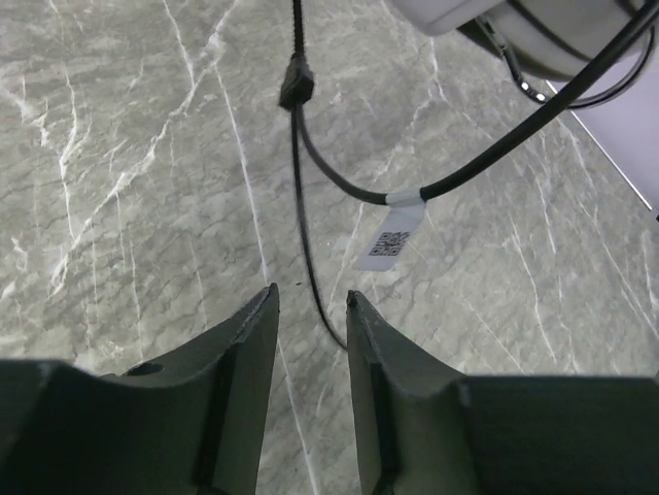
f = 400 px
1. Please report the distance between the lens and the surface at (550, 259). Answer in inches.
approx. 14.3 in
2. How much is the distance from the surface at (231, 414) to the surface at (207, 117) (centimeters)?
approx. 24.4 cm
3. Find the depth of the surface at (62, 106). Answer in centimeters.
approx. 24.5 cm
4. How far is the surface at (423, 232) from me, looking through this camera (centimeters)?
approx. 31.7 cm
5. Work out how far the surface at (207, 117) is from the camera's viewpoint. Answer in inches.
approx. 11.1 in
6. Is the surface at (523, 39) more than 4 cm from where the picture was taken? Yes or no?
yes
